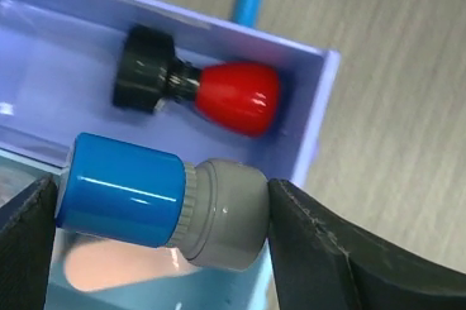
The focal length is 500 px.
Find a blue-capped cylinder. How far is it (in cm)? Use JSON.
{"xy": [122, 190], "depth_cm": 12.9}
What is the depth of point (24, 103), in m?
0.265
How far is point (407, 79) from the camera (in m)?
0.263
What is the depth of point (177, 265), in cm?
23.0
